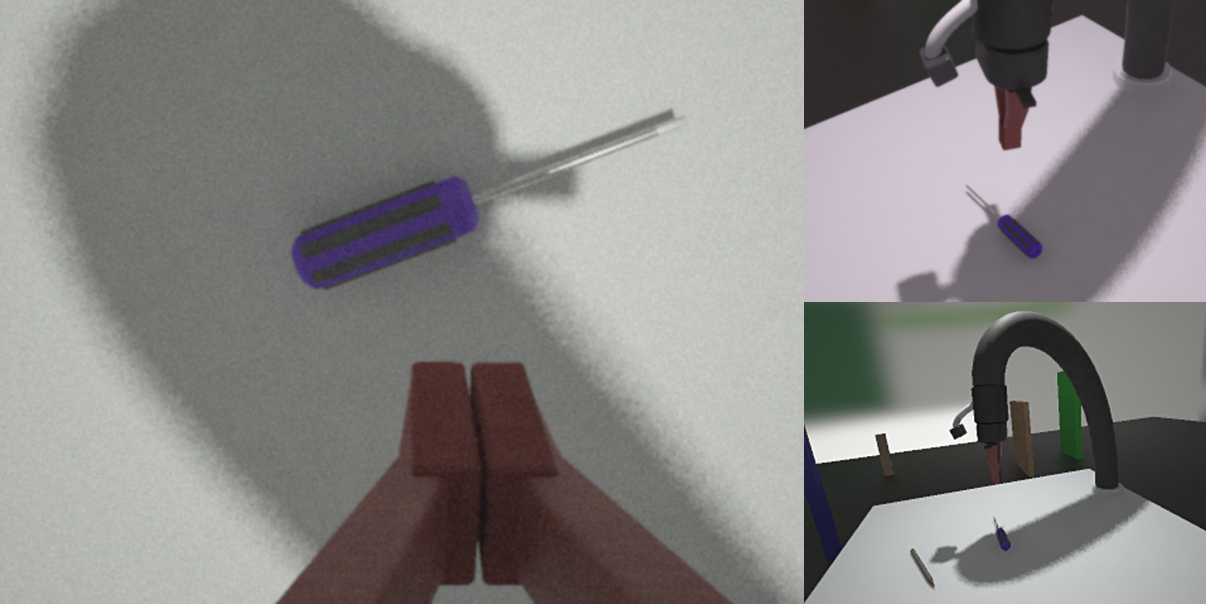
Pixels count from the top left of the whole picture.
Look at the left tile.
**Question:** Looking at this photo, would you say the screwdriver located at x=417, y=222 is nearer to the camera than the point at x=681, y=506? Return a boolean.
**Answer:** true

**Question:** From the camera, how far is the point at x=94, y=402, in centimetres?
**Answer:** 28 cm

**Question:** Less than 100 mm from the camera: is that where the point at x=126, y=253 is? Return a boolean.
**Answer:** false

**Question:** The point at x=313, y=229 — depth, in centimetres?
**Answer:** 24 cm

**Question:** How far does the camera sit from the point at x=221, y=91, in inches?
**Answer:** 9 in

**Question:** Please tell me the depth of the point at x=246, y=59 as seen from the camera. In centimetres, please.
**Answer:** 23 cm

